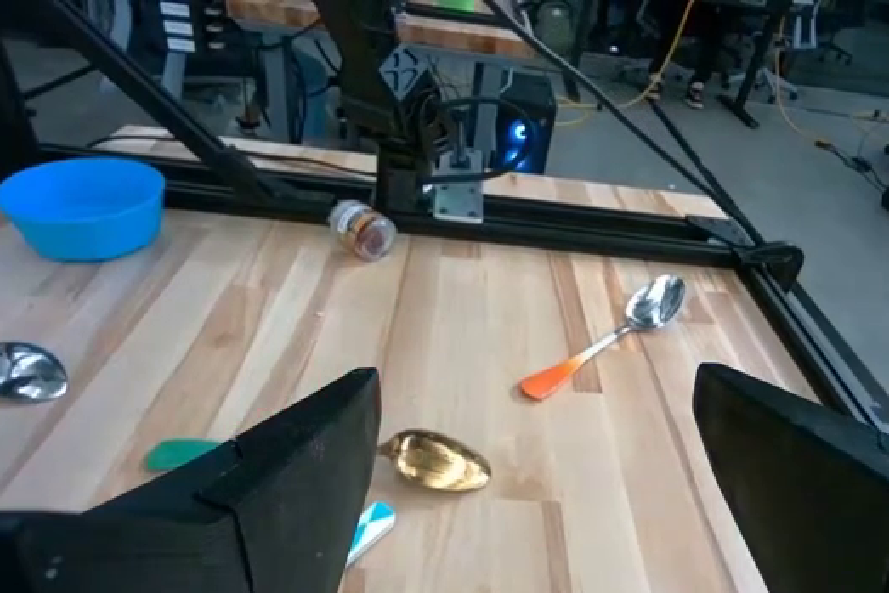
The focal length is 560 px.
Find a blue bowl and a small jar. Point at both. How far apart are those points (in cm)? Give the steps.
Blue bowl: pixel (106, 218), depth: about 43.7 cm
Small jar: pixel (362, 228), depth: about 50.3 cm
Difference in the image plane: about 18.9 cm
Depth difference = 50.3 - 43.7 = 6.6 cm
Total distance = sqrt(difference in the image plane^2 + depth difference^2) = sqrt(18.9^2 + 6.6^2) = 20.0 cm
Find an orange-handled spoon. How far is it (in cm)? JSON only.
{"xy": [655, 304], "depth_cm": 48.6}
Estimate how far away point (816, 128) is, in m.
4.435
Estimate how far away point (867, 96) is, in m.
4.915
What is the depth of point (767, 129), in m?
4.252
